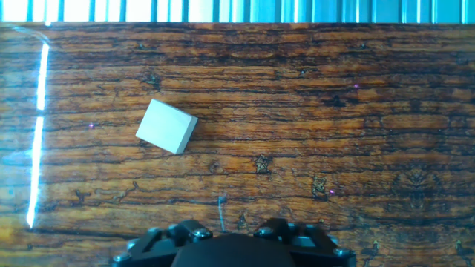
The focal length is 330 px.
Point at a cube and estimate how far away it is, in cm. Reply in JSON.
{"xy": [167, 124], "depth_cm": 38.3}
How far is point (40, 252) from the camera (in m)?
0.421
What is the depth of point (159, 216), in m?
0.424
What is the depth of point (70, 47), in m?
0.431
